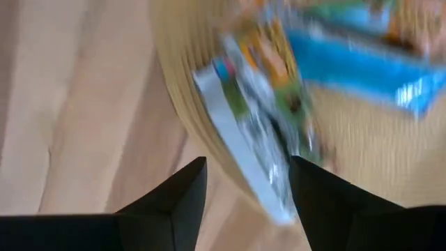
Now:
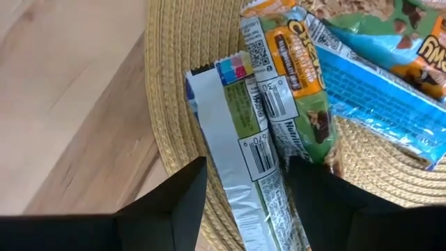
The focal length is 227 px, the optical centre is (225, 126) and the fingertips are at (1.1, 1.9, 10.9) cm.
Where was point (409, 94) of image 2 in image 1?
[382, 61]
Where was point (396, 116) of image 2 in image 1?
[374, 78]
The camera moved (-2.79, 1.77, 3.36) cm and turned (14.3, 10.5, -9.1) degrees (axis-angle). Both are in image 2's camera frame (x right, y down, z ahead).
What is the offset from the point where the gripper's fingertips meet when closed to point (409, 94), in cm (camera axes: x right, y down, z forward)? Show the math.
In image 1: (382, 61)
Lens distortion: small
Corrected for the turn = (382, 61) rotated by (-14.3, -10.5, 9.1) degrees = (327, 142)
Shift in x = 327 - 409 = -82 px
Pixels from centre = 327 - 225 = 102 px
Depth = (focal length * move right - pixels from centre * move ahead) / shift = (227 * (-2.79) - 102 * 3.36) / (-82) = (-633.33 - 342.72) / (-82) = -976.05 / (-82) = 11.9 cm
Right of the camera: about 9.8 cm
Down from the camera: about -1.7 cm
From the fingertips = (right, down, depth) - fingertips = (9.8, -1.7, 11.9) - (1.1, 1.9, 10.9) = (8.7, -3.6, 1.0) cm
Would the fingertips close on that exact spot? no
